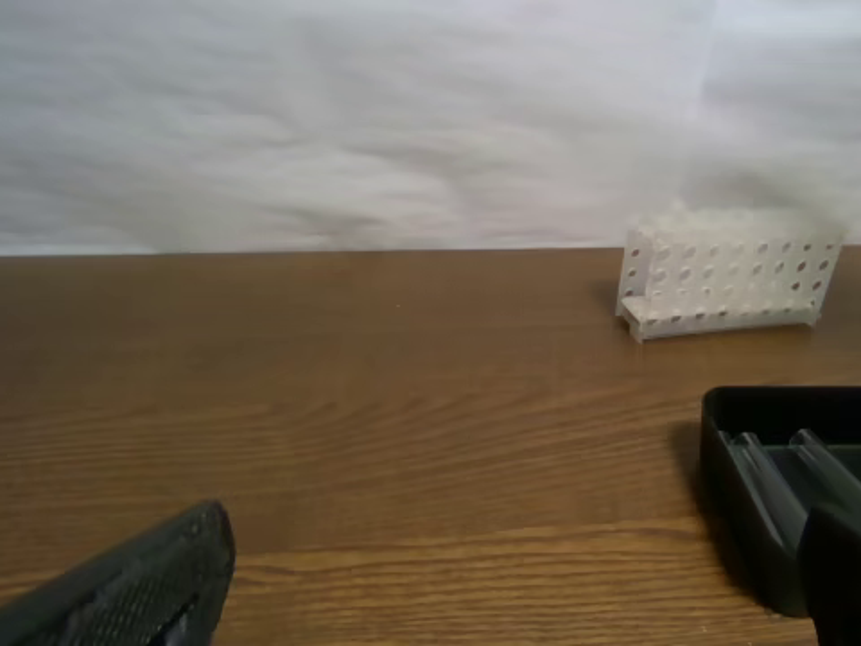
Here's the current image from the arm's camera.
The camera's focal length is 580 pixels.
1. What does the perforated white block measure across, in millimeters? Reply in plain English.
Just about 101 mm.
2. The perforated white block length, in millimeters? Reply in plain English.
About 182 mm, I think.
